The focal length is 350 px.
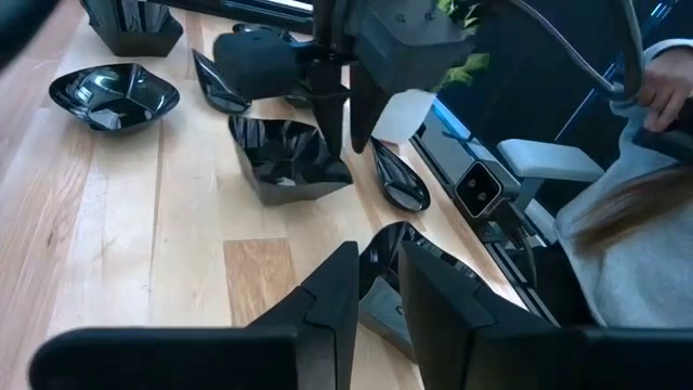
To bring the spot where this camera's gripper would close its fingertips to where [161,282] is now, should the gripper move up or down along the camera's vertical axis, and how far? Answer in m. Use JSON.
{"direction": "down", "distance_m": 0.031}

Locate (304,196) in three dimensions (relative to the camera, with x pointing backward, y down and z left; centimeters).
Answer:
(-28.5, -0.2, 3.6)

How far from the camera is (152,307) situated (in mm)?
194

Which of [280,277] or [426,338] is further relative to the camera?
[280,277]

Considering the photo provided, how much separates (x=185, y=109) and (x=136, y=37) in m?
0.106

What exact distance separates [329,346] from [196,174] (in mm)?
258

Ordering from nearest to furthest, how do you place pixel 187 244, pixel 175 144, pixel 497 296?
pixel 497 296 < pixel 187 244 < pixel 175 144

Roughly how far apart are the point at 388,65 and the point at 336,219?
0.469 ft

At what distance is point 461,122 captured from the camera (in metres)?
2.465

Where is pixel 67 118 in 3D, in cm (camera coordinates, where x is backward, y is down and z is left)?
(-27.8, -6.4, 22.6)

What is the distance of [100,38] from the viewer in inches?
14.93

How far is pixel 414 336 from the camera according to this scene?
9.0cm

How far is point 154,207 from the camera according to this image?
242 millimetres

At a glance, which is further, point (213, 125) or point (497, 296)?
point (213, 125)

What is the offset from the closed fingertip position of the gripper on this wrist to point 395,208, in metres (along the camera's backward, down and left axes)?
(-0.218, -0.010, -0.034)

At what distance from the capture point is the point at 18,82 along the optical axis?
29.0 centimetres

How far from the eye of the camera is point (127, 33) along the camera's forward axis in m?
0.353

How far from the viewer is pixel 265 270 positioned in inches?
9.23

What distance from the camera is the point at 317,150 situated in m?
0.289

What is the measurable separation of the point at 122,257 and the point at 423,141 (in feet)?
1.141

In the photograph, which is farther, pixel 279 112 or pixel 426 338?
pixel 279 112

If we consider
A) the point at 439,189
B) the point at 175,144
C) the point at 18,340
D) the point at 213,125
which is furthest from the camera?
the point at 439,189

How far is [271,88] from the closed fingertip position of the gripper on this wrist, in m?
0.147

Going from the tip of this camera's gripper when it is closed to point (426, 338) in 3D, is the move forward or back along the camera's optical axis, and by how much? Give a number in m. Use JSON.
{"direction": "back", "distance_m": 0.028}

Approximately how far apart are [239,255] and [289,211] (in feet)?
0.193

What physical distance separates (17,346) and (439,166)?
372 mm

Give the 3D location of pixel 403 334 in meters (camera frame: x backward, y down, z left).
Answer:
(-0.209, 0.081, -0.033)
